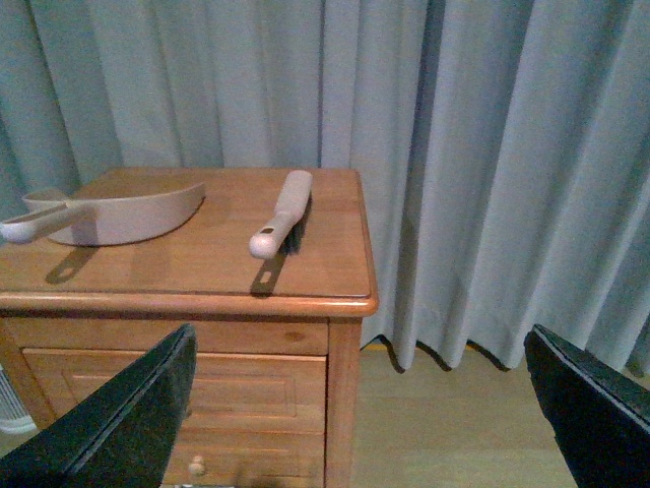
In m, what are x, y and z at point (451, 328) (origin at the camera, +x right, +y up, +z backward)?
(0.317, -0.201, -1.001)

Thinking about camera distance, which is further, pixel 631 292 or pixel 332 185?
pixel 631 292

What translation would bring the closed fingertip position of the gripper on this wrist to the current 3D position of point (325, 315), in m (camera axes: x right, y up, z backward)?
(-0.006, -0.050, -0.330)

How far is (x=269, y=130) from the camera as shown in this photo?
0.748m

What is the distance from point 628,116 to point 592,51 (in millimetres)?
138

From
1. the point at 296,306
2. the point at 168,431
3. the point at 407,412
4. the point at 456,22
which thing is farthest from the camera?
the point at 407,412

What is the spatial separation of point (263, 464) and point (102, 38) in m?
0.710

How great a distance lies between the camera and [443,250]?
902mm

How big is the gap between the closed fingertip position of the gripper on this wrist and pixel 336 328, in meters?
0.355

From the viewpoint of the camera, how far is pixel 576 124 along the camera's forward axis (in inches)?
27.84

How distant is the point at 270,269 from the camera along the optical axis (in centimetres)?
46.6

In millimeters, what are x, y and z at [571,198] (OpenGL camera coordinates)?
(471, 93, -763)

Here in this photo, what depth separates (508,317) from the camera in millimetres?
990

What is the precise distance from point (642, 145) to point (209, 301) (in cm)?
79.2

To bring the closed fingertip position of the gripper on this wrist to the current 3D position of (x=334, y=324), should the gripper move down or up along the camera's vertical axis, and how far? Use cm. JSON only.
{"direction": "down", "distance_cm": 6.2}

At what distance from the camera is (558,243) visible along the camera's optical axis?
833 millimetres

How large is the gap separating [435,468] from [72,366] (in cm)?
70.5

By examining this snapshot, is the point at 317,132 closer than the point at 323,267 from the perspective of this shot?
No

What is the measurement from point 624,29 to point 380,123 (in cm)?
38.6

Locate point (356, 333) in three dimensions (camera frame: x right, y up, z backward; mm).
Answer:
(37, -97, -454)

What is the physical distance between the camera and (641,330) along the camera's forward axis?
97.8 cm

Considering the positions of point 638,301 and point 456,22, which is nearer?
point 456,22

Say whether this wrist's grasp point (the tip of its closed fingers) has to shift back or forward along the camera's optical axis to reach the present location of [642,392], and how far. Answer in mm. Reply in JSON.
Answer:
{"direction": "back", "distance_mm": 26}

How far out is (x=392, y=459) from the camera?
845mm

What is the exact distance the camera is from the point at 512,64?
2.182 feet

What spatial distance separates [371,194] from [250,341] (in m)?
0.451

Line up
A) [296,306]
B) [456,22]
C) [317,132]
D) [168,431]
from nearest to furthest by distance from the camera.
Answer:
[168,431] < [296,306] < [456,22] < [317,132]
